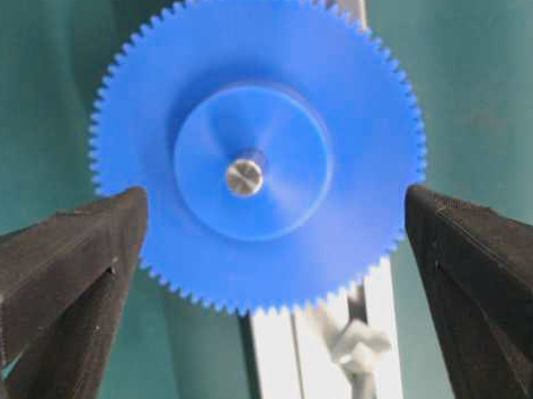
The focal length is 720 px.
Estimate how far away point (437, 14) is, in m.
0.295
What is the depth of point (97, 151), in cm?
26.3
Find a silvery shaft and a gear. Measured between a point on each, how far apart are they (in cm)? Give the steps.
Silvery shaft: pixel (243, 176), depth ≈ 23.2 cm
Gear: pixel (320, 94), depth ≈ 25.0 cm
Offset in the image plane ≈ 3.8 cm
Depth offset = 25.0 - 23.2 = 1.8 cm
Straight-line distance = √(offset in the image plane² + depth offset²) = √(3.8² + 1.8²) = 4.2 cm
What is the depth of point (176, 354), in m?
0.339
